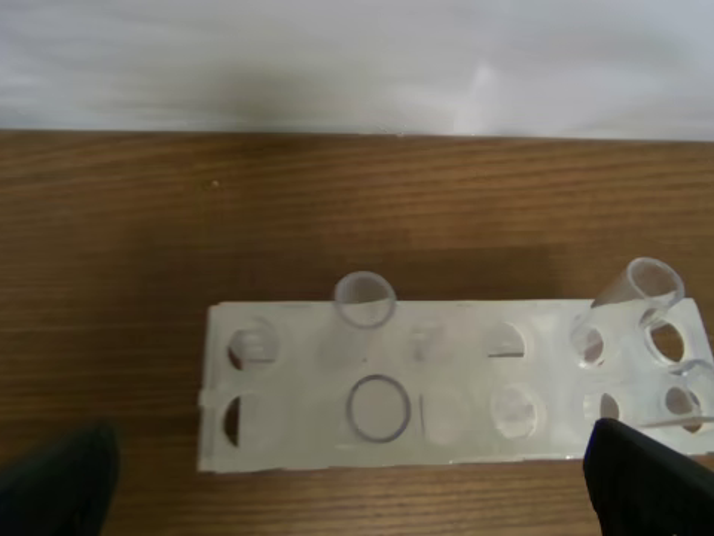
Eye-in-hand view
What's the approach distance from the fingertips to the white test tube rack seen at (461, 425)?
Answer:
Approx. 4.9 cm.
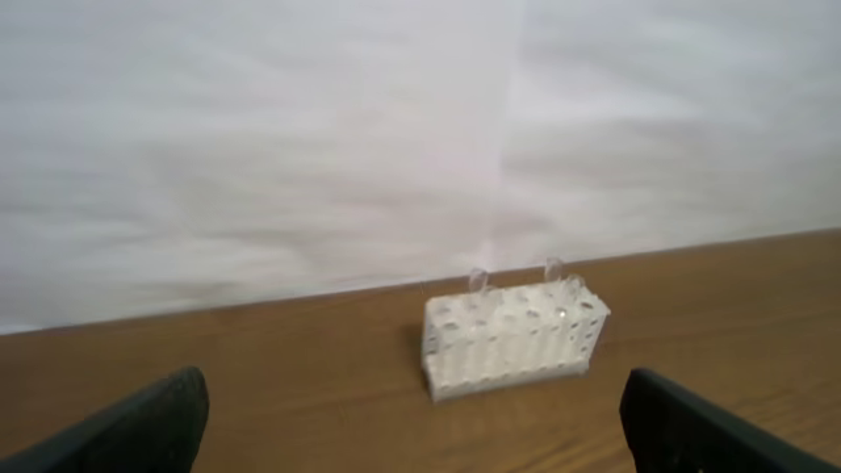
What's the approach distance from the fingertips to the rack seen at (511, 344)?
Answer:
Approx. 27.1 cm.
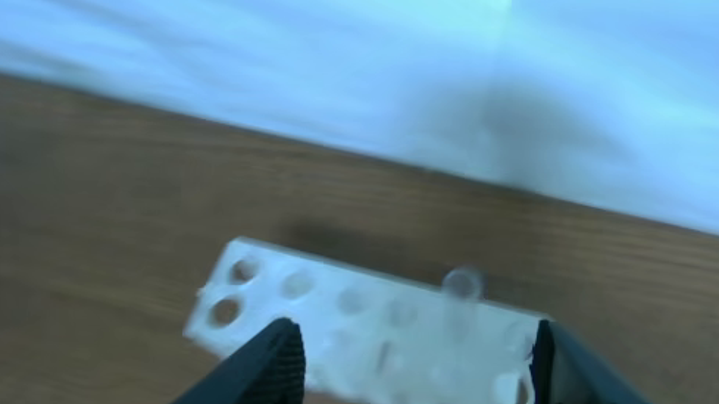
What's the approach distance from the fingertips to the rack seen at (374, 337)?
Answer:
Approx. 10.7 cm.
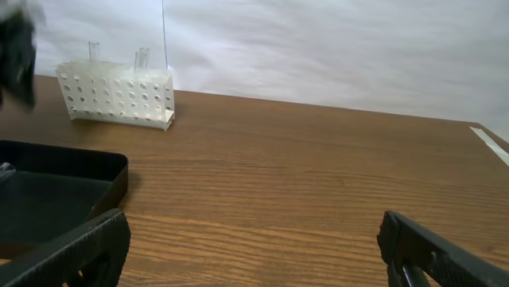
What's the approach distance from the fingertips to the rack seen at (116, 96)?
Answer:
Approx. 35.7 cm.
